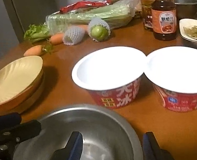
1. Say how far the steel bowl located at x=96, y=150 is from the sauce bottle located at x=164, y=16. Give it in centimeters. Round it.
31 cm
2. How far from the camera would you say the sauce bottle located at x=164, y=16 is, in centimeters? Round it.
33 cm
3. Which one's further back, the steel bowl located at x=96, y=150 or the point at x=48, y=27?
The point at x=48, y=27
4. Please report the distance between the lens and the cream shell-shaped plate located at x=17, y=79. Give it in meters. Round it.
0.33 m
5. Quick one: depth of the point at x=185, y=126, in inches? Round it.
7 in
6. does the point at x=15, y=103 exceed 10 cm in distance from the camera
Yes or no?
Yes
